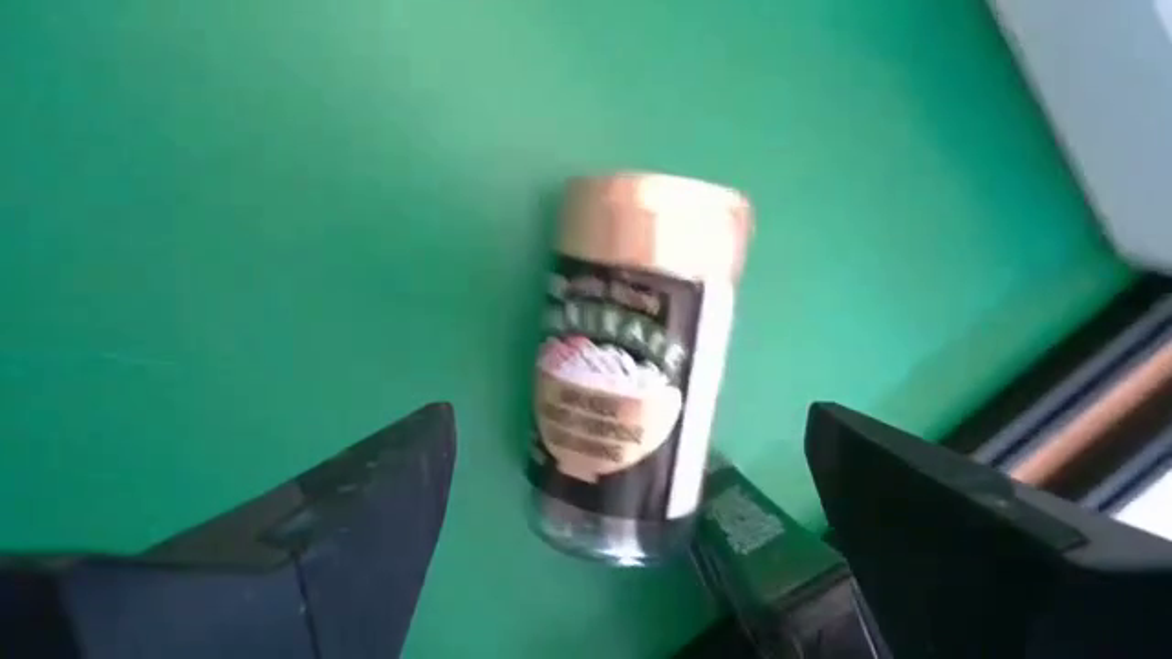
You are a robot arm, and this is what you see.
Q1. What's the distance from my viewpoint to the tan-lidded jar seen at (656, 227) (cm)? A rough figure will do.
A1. 16 centimeters

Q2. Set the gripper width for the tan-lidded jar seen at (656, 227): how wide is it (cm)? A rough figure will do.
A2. 5 centimeters

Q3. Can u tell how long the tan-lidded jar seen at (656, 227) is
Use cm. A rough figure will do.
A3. 11 centimeters

